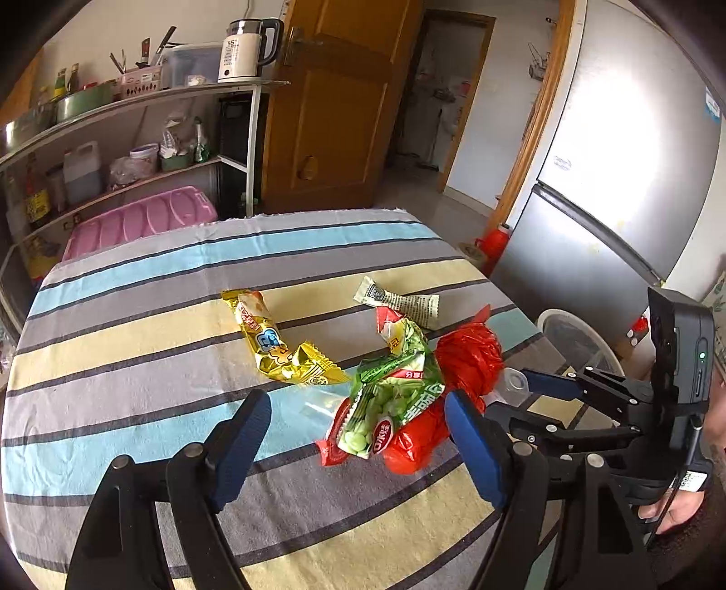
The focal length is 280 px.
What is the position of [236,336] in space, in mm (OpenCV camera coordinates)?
(-97, 15, 204)

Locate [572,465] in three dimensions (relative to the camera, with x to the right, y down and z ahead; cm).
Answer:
(7.3, 5.1, 6.5)

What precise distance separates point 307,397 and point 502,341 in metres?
0.201

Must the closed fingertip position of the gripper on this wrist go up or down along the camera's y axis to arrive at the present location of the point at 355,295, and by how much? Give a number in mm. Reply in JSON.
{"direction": "up", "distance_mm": 55}

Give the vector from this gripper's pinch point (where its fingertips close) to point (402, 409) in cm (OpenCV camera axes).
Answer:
(2.1, 1.1, 0.2)

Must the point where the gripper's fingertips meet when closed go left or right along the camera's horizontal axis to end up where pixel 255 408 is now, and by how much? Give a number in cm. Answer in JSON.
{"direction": "left", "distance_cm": 3.9}

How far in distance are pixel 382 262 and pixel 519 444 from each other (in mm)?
268

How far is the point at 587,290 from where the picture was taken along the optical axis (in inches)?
22.90

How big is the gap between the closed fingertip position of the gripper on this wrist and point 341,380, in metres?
0.036

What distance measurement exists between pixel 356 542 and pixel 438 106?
3.936 m

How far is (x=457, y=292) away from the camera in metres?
0.306

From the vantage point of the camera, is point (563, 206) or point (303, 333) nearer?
point (303, 333)

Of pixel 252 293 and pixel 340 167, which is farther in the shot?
pixel 340 167

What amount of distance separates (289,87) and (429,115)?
9.116 feet

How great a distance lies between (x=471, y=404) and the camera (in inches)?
3.93

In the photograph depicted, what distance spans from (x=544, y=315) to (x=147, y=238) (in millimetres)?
600

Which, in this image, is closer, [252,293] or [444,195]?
[252,293]

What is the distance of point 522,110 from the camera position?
148.7cm

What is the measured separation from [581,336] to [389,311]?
45.6 centimetres

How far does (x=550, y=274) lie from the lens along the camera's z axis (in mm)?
652

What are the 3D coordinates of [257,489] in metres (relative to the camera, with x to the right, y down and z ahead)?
(-0.059, 0.098, 0.129)

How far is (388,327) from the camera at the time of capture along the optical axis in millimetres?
219

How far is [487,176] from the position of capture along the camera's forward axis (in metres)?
2.031

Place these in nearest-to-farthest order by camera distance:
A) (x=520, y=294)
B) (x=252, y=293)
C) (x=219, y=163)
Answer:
(x=252, y=293) < (x=520, y=294) < (x=219, y=163)

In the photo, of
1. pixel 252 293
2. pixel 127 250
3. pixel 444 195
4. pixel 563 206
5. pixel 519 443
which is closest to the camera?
pixel 519 443

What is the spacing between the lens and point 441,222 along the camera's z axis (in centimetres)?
181.3

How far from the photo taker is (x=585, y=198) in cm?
49.5
